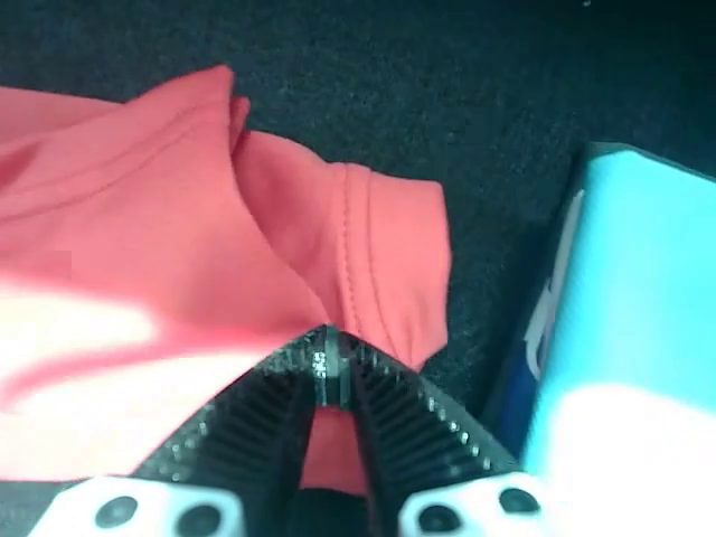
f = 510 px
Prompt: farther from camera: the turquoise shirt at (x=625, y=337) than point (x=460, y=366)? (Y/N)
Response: N

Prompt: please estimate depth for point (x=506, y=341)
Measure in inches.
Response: 6.6 inches

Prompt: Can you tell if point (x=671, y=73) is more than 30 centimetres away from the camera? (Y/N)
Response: N

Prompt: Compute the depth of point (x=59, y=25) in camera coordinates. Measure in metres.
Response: 0.154 metres

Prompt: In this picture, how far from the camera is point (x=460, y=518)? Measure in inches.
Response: 2.9 inches

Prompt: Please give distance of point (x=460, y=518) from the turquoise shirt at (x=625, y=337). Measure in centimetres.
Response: 6.3 centimetres

